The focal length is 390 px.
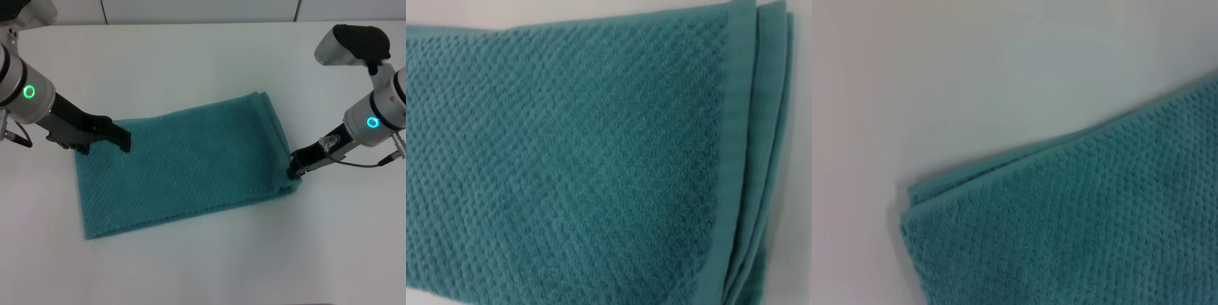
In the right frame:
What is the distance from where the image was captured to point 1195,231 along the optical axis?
0.261 m

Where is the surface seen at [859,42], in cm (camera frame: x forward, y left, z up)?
(24.3, 9.6, 7.1)

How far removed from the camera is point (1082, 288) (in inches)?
9.65

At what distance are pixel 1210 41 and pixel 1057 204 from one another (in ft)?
0.544

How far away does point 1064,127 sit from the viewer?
0.259 meters

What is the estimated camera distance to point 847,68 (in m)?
0.240

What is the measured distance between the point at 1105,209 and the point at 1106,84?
0.085m

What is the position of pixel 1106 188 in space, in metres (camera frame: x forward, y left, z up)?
(0.255, -0.060, -0.021)

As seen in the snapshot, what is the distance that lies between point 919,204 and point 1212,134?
202mm

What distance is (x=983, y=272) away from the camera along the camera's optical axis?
0.776 feet

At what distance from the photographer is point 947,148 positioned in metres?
0.245

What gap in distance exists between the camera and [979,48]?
0.837ft

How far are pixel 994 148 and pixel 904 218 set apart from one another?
69 millimetres

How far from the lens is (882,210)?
234 millimetres

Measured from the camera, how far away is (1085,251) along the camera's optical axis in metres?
0.247

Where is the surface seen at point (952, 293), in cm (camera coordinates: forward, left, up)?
(23.3, 3.6, -8.1)

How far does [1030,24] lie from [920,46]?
0.244 ft

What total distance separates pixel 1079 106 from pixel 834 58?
15.7cm
